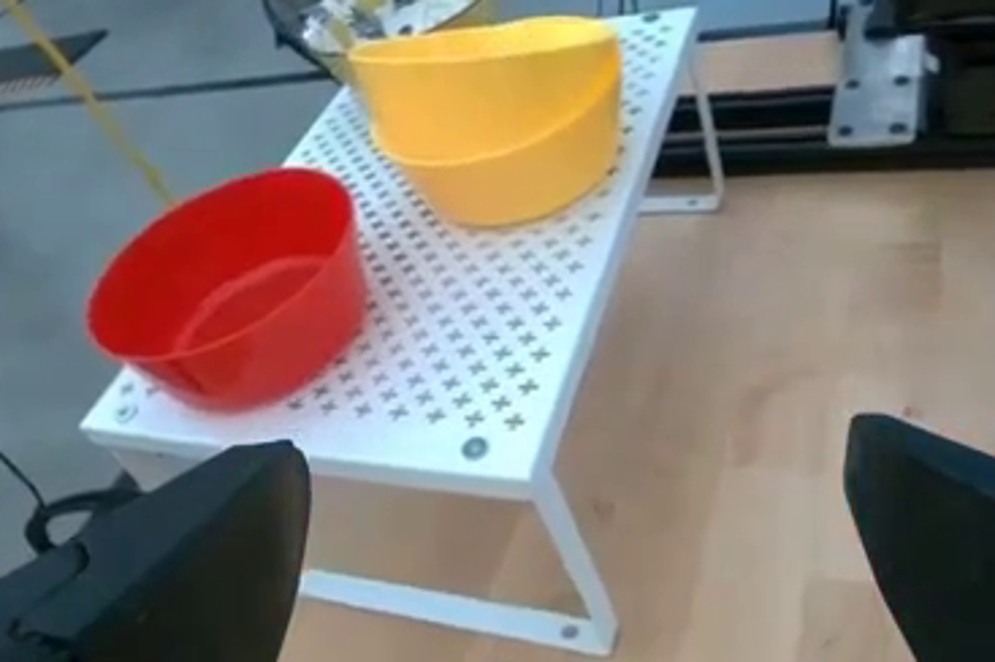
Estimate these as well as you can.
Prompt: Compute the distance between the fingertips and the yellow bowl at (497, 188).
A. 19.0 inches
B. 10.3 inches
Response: B. 10.3 inches

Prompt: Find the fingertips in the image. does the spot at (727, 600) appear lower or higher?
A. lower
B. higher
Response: A. lower

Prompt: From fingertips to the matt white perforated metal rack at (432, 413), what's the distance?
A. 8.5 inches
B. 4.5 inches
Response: A. 8.5 inches

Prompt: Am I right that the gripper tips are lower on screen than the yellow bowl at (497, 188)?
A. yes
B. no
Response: A. yes

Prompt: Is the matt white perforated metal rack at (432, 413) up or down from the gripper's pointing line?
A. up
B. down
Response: B. down

